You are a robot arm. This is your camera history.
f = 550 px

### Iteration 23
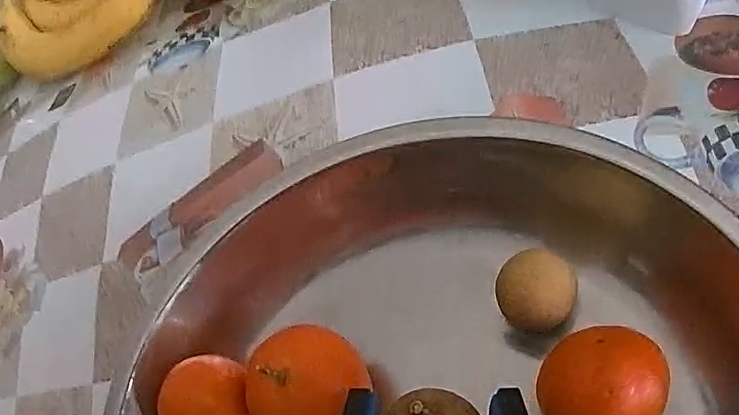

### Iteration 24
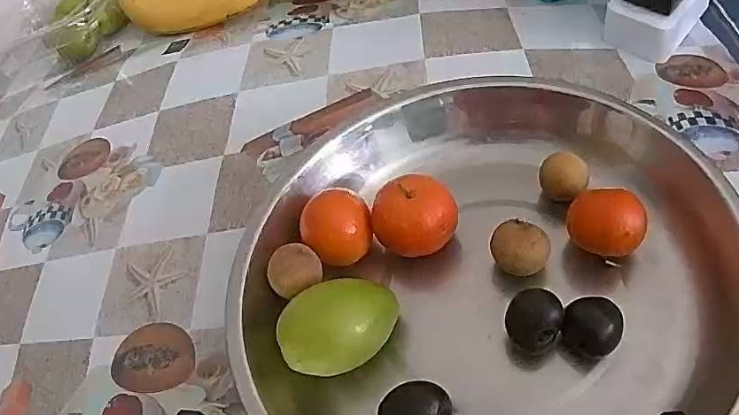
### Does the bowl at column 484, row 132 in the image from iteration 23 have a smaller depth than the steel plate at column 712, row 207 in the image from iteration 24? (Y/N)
Y

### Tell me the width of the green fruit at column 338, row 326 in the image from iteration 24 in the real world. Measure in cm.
approximately 5.4 centimeters

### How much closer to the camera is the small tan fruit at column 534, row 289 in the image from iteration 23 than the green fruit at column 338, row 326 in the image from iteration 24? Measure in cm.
5.6 centimeters

